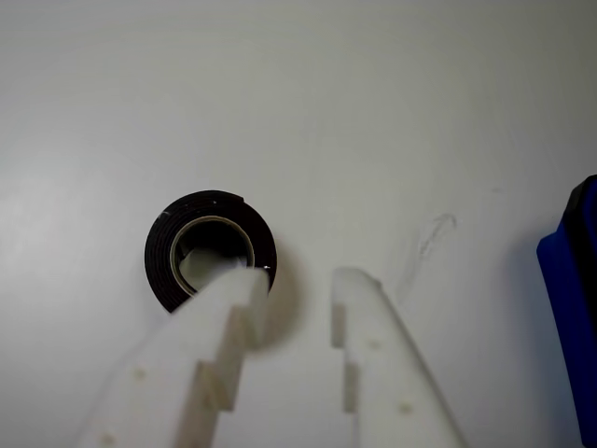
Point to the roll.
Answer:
[160,258]

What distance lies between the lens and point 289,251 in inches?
7.89

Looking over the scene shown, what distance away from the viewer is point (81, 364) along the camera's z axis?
0.166 m

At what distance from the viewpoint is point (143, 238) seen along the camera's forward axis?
0.626 ft

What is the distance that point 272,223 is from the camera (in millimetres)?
204

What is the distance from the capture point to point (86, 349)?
0.554 feet

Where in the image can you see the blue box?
(571,279)

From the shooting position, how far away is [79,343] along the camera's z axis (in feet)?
0.555
